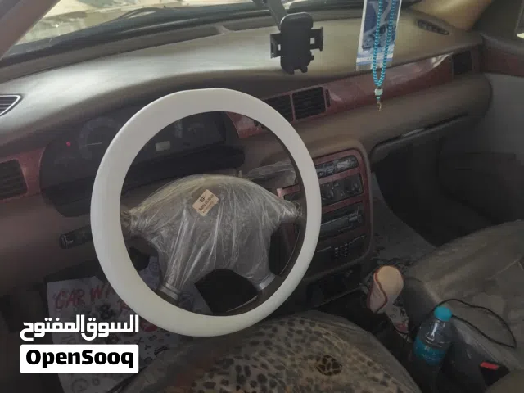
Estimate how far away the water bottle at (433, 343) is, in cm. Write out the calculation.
Edges: (444, 306), (419, 386)
Physical span: about 15.5 cm
Span in pixels = sqrt((444 - 419)^2 + (386 - 306)^2) = 84 px
Focal length: about 520 px
Distance from the camera = focal length * physical span / span in pixels = 520 * 15.5 / 84 = 96.0 cm
